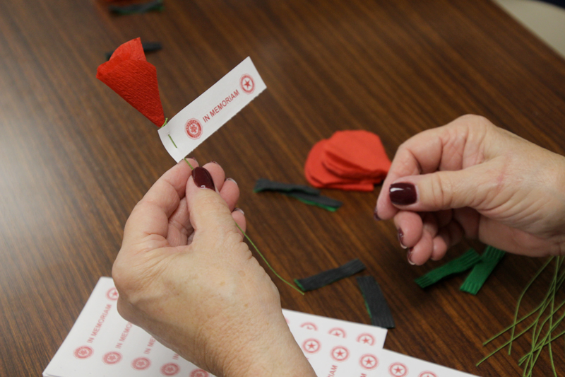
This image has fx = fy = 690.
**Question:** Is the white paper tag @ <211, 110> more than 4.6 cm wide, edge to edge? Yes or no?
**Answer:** No

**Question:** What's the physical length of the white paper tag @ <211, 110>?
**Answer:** About 7.0 cm

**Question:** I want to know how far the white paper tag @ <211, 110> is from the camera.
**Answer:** About 40.3 cm

